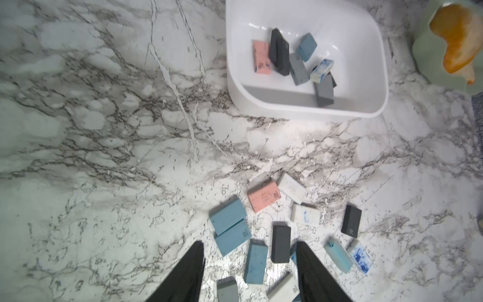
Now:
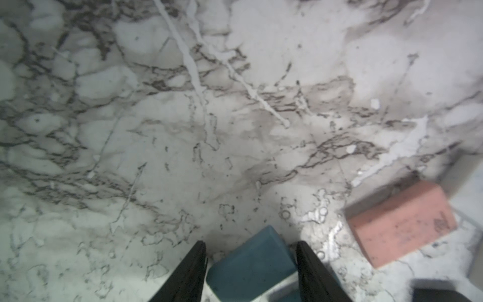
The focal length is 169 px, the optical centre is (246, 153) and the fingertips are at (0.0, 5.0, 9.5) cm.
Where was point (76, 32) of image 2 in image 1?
[144, 109]
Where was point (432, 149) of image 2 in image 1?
[274, 169]
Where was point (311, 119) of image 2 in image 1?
[235, 155]
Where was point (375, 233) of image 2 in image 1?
[255, 197]
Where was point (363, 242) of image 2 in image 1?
[251, 201]
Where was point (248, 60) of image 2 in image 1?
[213, 131]
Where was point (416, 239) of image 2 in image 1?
[268, 200]
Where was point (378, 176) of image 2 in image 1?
[258, 178]
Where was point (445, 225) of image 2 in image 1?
[277, 195]
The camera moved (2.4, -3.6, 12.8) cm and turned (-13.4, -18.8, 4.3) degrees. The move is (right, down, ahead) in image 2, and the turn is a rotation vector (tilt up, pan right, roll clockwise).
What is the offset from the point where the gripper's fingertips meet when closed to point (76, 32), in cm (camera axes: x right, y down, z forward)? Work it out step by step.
Match in image 1: (144, 109)
Lens distortion: small
With the camera's turn undone = (144, 109) rotated by (13.4, 18.8, -4.3) degrees = (200, 78)
Shift in x = 200 − 76 = 124 px
Pixels from centre = 200 − 246 = -46 px
Depth = (focal length × move right − pixels from centre × move ahead) ÷ shift = (169 × 2.4 − (-46) × 12.8) ÷ 124 = (405.6 − (-588.8)) ÷ 124 = 994.4 ÷ 124 = 8.0 cm
Right of the camera ≈ -8.1 cm
Down from the camera ≈ -5.4 cm
From the fingertips = (right, down, depth) − fingertips = (-8.1, -5.4, 8.0) − (0.0, 5.0, 9.5) = (-8.1, -10.4, -1.5) cm
Between the fingers? no
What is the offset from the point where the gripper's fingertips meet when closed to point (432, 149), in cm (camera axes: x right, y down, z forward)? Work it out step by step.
Match in image 1: (274, 169)
Lens distortion: small
With the camera's turn undone = (274, 169) rotated by (13.4, 18.8, -4.3) degrees = (337, 124)
Shift in x = 337 − 432 = -95 px
Pixels from centre = 337 − 246 = 91 px
Depth = (focal length × move right − pixels from centre × move ahead) ÷ shift = (169 × 2.4 − 91 × 12.8) ÷ (-95) = (405.6 − 1164.8) ÷ (-95) = -759.2 ÷ (-95) = 8.0 cm
Right of the camera = (x − centre x) × depth ÷ focal length = (432 − 246) × 8.0 ÷ 169 = 8.8 cm
Down from the camera = (y − centre y) × depth ÷ focal length = (149 − 153) × 8.0 ÷ 169 = -0.2 cm
From the fingertips = (right, down, depth) − fingertips = (8.8, -0.2, 8.0) − (0.0, 5.0, 9.5) = (8.8, -5.2, -1.5) cm
Between the fingers? no
